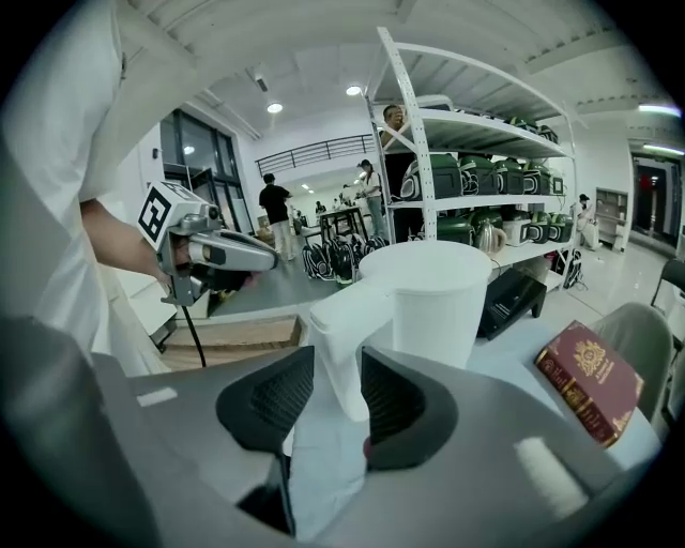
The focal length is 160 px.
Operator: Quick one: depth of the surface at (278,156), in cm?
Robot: It's 570.1 centimetres away.
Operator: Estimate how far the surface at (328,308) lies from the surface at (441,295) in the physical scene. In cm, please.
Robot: Somewhere around 8.0 centimetres.
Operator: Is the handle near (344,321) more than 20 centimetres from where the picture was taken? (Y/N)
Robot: N
